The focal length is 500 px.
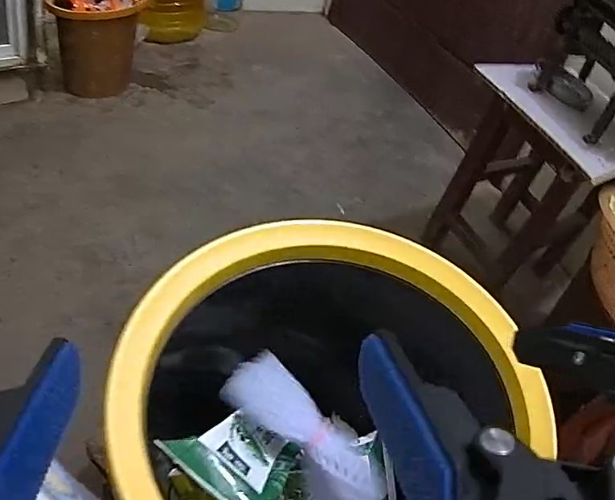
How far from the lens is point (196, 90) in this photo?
131.8cm

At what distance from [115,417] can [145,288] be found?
26.07 inches

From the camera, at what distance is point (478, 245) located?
1019mm

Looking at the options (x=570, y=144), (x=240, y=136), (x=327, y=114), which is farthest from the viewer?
(x=327, y=114)

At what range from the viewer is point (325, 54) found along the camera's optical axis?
1687mm

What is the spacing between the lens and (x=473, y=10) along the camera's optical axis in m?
1.295

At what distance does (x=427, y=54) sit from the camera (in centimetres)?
152.0

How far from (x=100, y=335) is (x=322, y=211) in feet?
1.837

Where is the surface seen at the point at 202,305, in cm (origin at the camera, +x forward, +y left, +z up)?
(30.1, 6.4, -3.5)

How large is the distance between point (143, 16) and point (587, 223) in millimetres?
1399

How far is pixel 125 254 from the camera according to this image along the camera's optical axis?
34.82 inches

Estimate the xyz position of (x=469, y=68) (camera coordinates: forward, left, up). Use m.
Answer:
(1.378, -0.508, 0.531)

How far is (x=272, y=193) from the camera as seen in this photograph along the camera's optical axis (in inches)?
43.67

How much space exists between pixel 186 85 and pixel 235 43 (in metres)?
0.357

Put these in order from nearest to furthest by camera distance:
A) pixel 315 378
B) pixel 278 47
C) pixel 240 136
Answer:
pixel 315 378 < pixel 240 136 < pixel 278 47

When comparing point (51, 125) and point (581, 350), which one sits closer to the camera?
point (581, 350)

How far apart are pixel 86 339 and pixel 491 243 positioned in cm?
94.9

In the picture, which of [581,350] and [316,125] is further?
[316,125]

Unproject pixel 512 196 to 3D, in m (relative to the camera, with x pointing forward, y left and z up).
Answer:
(1.205, -0.535, 0.129)

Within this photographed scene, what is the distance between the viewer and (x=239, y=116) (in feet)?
4.208

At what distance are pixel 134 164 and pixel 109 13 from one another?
383 mm

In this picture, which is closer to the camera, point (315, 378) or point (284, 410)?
point (284, 410)

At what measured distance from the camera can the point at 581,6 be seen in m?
0.694
